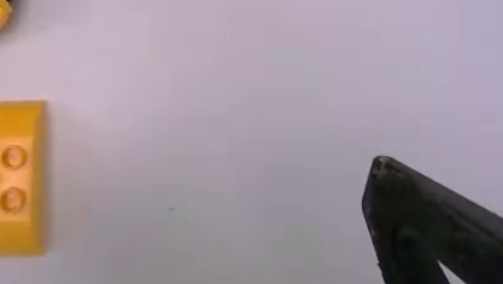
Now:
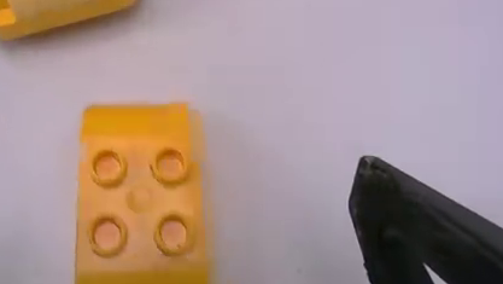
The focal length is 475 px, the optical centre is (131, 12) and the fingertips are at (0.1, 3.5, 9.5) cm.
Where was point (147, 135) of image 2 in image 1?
[0, 136]
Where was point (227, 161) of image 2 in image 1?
[70, 137]
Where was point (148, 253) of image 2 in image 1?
out of view
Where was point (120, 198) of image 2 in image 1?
out of view
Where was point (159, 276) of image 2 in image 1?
[2, 225]
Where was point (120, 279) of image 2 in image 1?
out of view
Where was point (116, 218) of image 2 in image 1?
out of view
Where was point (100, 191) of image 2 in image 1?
out of view
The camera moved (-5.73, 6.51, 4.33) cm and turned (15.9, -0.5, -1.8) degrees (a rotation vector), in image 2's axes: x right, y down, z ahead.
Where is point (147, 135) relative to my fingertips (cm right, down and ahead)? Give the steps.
Match in image 1: (0, 136)
Lens distortion: small
Without the rotation = (0, 136) rotated by (-15.9, 0.5, 1.8) degrees = (-18, 287)
Parallax in x = -18 − 147 = -165 px
Pixels from centre = -18 − 131 = -149 px
Depth = (focal length × move right − pixels from centre × move ahead) / parallax = (475 × (-5.73) − (-149) × 4.33) / (-165) = (-2721.75 − (-645.17)) / (-165) = -2076.58 / (-165) = 12.6 cm
Right of the camera = (x − centre x) × depth / focal length = (147 − 131) × 12.6 / 475 = 0.4 cm
Down from the camera = (y − centre y) × depth / focal length = (135 − 12) × 12.6 / 475 = 3.3 cm
Offset = (right, down, depth) − fingertips = (0.4, 3.3, 12.6) − (0.1, 3.5, 9.5) = (0.3, -0.2, 3.1) cm
If I closed now, would that point be between the fingertips? no
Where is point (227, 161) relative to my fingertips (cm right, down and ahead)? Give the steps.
Match in image 1: (70, 137)
Lens distortion: small
Without the rotation = (70, 137) rotated by (-15.9, 0.5, 1.8) degrees = (60, 291)
Parallax in x = 60 − 227 = -167 px
Pixels from centre = 60 − 131 = -71 px
Depth = (focal length × move right − pixels from centre × move ahead) / parallax = (475 × (-5.73) − (-71) × 4.33) / (-167) = (-2721.75 − (-307.43)) / (-167) = -2414.32 / (-167) = 14.5 cm
Right of the camera = (x − centre x) × depth / focal length = (227 − 131) × 14.5 / 475 = 2.9 cm
Down from the camera = (y − centre y) × depth / focal length = (161 − 12) × 14.5 / 475 = 4.5 cm
Offset = (right, down, depth) − fingertips = (2.9, 4.5, 14.5) − (0.1, 3.5, 9.5) = (2.8, 1.0, 5.0) cm
If I closed now, would that point be between the fingertips? no
